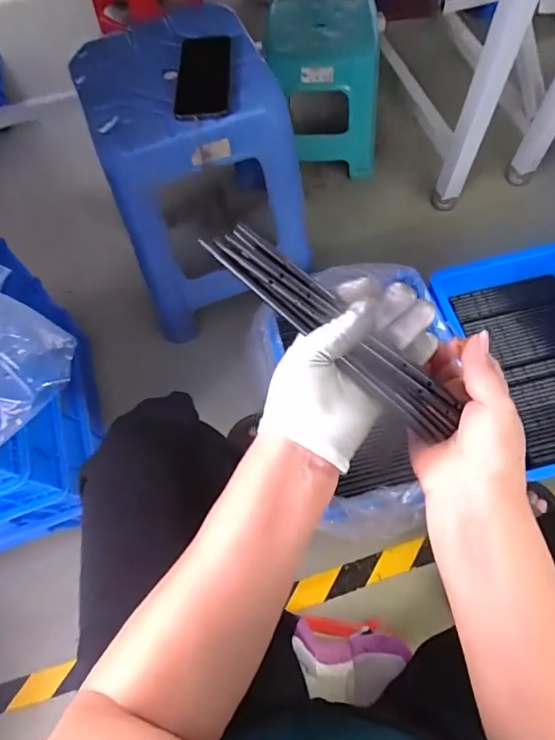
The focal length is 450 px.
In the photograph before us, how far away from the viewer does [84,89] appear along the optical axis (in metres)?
0.65

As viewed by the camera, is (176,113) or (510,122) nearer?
(176,113)

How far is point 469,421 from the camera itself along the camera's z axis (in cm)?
31.1

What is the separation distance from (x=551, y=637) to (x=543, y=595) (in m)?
0.02

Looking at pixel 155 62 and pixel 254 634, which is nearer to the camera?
pixel 254 634

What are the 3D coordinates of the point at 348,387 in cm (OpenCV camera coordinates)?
(5.2, 1.3, 33.2)

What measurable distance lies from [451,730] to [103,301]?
38.43 inches

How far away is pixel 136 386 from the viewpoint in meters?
1.15

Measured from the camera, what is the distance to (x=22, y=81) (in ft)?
4.41

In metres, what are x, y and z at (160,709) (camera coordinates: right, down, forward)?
(-0.068, 0.197, 0.263)

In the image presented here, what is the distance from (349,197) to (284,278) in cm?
84.7

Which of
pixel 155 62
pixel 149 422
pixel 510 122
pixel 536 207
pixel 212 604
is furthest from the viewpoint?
pixel 536 207

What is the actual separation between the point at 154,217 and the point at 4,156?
1.855 feet

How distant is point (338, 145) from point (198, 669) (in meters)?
1.02

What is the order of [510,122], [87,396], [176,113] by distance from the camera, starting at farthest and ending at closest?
[510,122]
[87,396]
[176,113]

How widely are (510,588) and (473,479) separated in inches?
2.64

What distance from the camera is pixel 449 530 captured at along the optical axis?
302 mm

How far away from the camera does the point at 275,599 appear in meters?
0.30

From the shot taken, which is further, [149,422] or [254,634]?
[149,422]

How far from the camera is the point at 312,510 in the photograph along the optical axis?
30.1cm

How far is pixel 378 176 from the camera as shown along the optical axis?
3.498 feet

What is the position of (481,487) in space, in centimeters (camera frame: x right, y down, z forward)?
(13.0, 7.5, 28.9)

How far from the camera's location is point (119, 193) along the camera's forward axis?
648mm
